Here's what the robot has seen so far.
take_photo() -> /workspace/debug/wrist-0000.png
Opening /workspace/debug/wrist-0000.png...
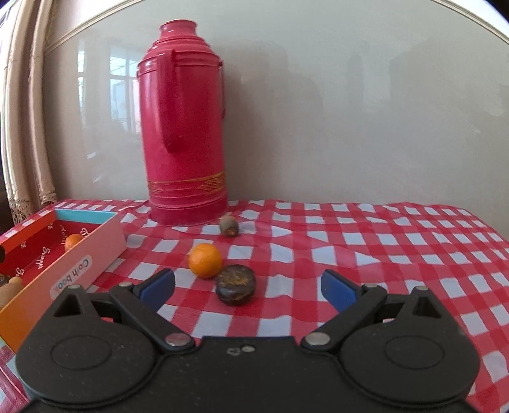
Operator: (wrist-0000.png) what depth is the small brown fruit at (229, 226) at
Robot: 0.340 m
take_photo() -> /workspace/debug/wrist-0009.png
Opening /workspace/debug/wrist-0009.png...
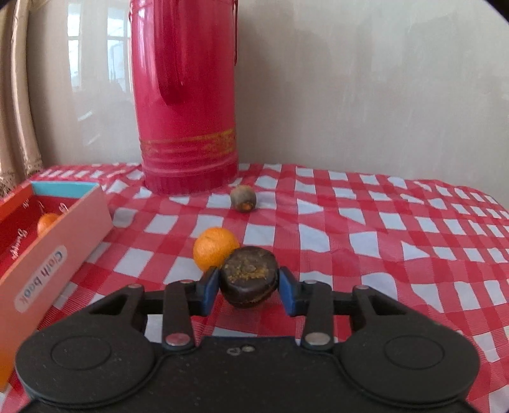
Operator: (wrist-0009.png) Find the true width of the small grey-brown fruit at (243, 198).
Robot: 0.029 m
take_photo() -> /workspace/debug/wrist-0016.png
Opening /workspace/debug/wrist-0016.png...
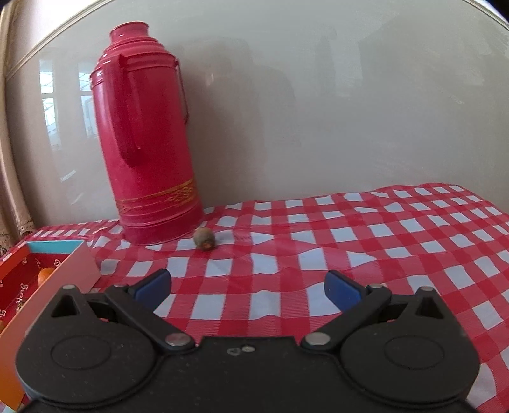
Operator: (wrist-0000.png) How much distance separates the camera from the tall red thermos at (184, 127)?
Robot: 0.328 m
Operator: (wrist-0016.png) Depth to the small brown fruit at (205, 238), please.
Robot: 0.303 m
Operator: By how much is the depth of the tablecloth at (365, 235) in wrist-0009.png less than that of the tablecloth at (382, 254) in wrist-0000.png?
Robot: 0.056 m
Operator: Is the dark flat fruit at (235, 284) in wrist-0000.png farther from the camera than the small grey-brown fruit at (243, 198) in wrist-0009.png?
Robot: No
